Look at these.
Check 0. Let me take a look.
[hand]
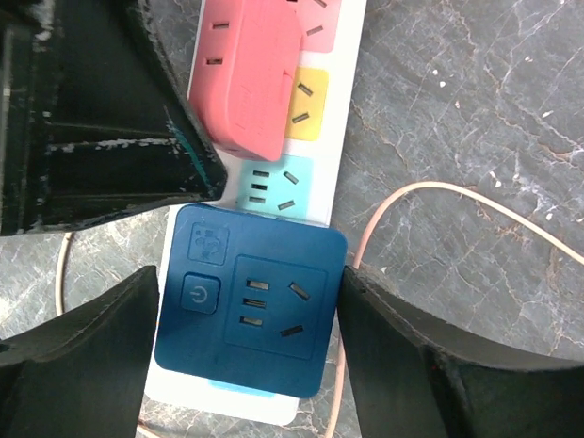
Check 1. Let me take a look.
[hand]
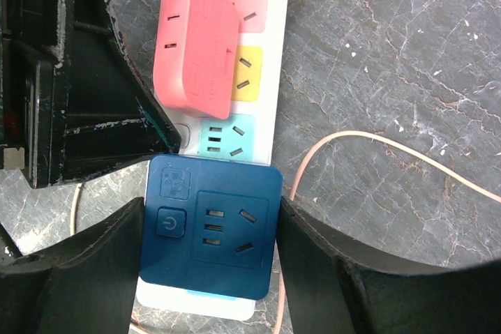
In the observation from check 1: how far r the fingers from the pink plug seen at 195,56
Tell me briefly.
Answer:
I estimate 6.9 centimeters.
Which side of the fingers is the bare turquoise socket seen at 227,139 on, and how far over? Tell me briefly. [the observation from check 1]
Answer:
1.0 centimeters right.
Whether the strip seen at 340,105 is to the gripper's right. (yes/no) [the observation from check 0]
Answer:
Yes.
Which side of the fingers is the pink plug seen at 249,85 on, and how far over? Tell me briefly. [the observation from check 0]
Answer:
My estimate is 0.1 centimeters right.
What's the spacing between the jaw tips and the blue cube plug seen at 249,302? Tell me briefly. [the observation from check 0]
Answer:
That's about 1.4 centimeters.
